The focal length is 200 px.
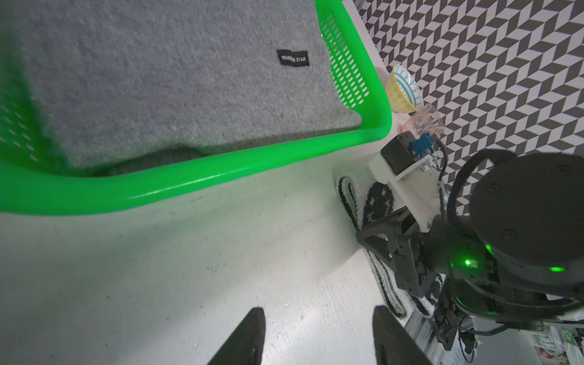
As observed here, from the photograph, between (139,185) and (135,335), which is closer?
(139,185)

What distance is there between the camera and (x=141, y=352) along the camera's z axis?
153 mm

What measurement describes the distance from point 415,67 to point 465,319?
0.607 metres

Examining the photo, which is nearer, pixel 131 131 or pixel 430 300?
pixel 131 131

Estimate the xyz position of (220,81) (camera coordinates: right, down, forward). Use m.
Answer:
(-0.078, -0.099, 0.202)

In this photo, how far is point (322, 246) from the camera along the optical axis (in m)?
0.278

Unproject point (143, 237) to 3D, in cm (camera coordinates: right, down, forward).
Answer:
(-13.4, 3.9, 17.4)

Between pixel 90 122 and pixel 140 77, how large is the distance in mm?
50

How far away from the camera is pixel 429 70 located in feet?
1.905

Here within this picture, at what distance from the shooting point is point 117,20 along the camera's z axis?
15.0cm

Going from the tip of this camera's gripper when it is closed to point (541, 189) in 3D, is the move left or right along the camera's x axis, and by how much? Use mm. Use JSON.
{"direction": "right", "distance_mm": 142}

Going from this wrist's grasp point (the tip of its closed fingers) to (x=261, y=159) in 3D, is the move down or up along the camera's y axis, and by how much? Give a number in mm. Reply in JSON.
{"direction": "up", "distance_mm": 70}

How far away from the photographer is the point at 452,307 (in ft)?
1.204

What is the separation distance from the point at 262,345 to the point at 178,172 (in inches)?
3.67

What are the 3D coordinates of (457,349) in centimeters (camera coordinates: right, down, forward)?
(27.9, 26.8, 36.0)

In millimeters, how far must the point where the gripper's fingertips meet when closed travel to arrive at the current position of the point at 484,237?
129

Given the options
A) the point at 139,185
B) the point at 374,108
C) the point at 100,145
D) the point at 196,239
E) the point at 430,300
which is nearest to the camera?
the point at 139,185

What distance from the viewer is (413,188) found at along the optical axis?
20.7cm

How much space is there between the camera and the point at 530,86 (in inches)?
17.96

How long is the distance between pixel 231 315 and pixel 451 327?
15.13 inches

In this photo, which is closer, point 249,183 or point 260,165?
point 260,165

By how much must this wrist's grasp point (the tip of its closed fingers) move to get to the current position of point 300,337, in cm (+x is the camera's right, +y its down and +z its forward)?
(0.1, 10.2, 12.8)

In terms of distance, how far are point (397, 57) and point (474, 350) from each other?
0.709 meters

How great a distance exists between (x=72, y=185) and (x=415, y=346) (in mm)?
147

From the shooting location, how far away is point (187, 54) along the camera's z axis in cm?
18.6

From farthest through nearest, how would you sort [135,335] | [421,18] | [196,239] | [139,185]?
1. [421,18]
2. [196,239]
3. [135,335]
4. [139,185]

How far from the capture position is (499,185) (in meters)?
0.132
